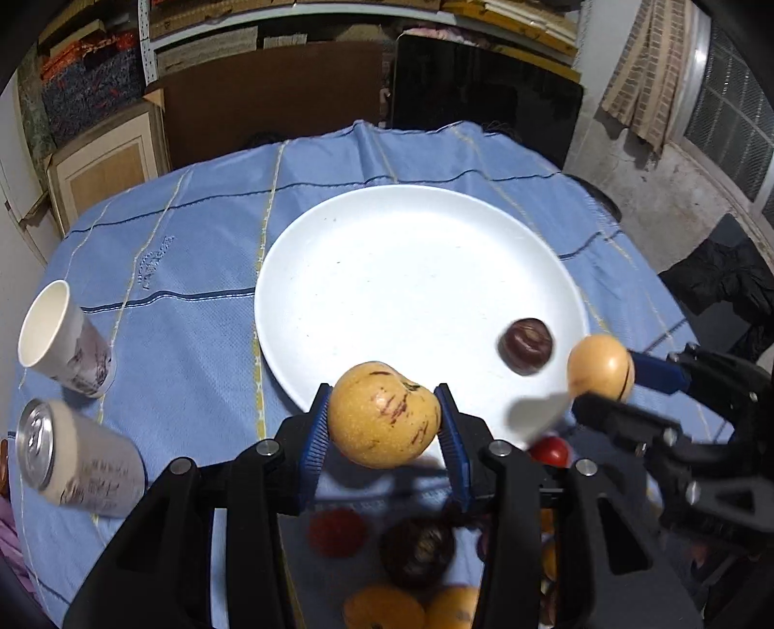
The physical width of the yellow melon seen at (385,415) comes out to 1.5 inches.
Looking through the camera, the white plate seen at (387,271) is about 9.8 inches away.
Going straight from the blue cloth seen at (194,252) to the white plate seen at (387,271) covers 7.8 inches.
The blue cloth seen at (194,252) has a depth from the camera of 10.0 inches.
